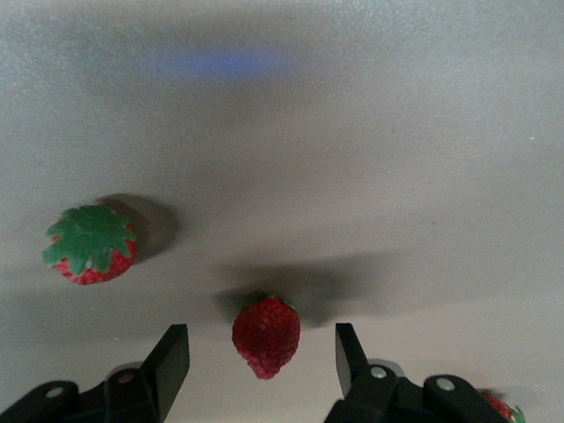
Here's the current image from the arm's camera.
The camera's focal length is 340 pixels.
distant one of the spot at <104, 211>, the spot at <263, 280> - The spot at <263, 280>.
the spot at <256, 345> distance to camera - 0.148 metres.
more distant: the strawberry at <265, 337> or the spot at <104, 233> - The strawberry at <265, 337>.
